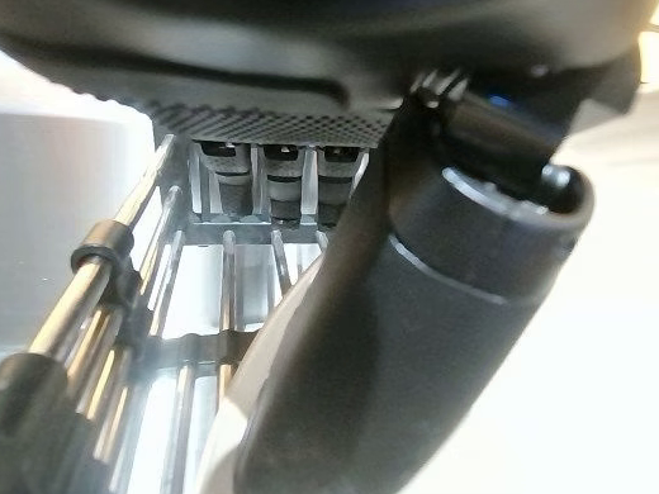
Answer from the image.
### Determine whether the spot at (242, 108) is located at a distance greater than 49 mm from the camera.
yes

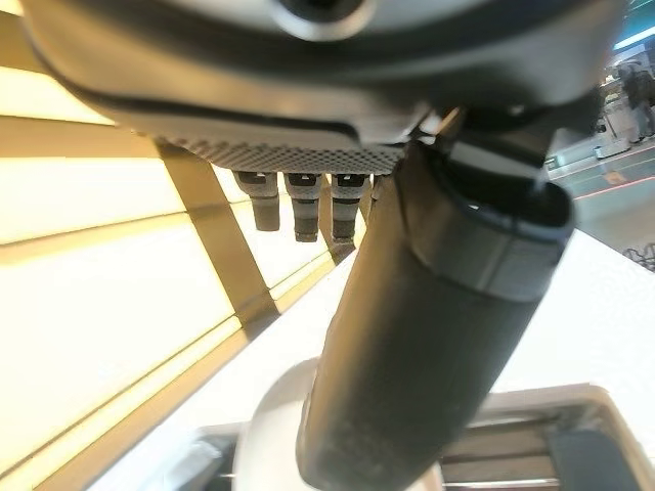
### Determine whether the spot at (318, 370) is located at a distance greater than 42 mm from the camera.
yes

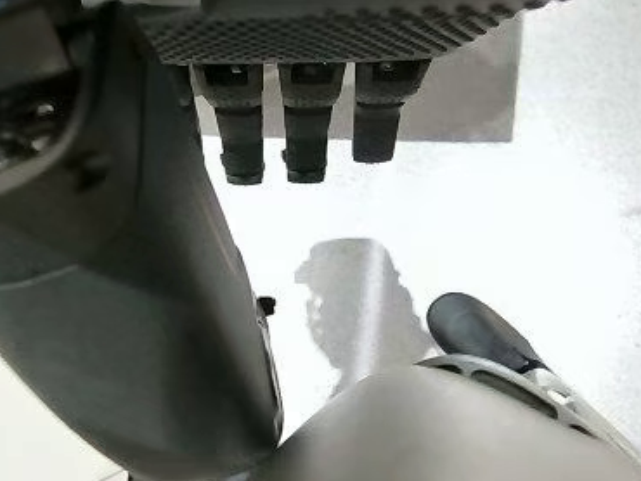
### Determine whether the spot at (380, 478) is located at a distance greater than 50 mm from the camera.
yes

